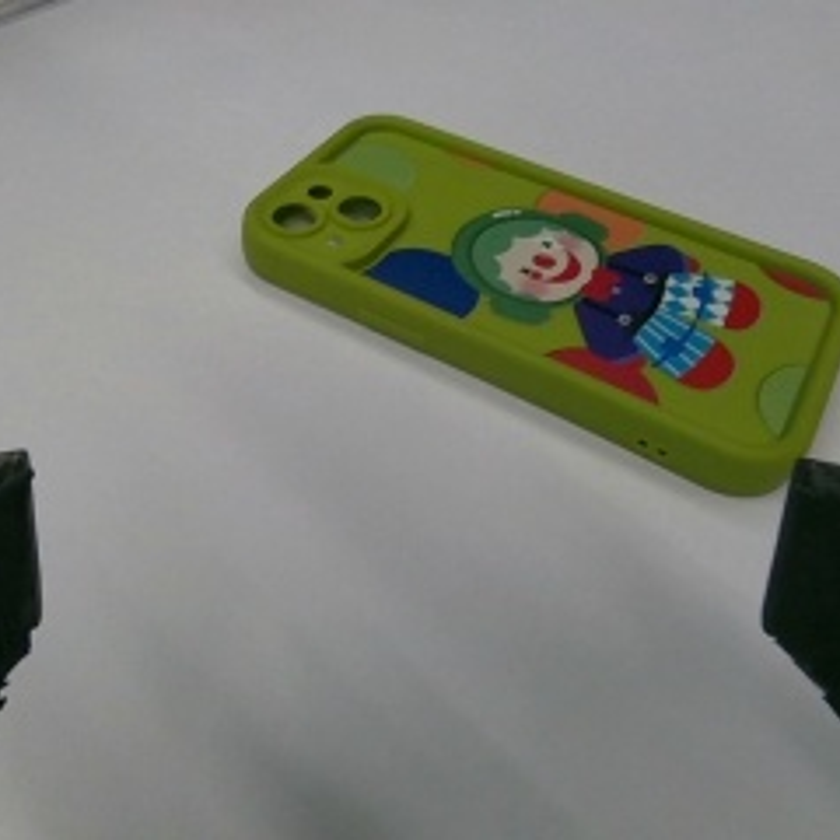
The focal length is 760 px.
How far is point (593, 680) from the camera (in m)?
0.14
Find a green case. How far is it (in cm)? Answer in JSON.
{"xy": [652, 323], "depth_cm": 18.6}
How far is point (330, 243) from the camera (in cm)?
20.5
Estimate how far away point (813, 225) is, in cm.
22.6
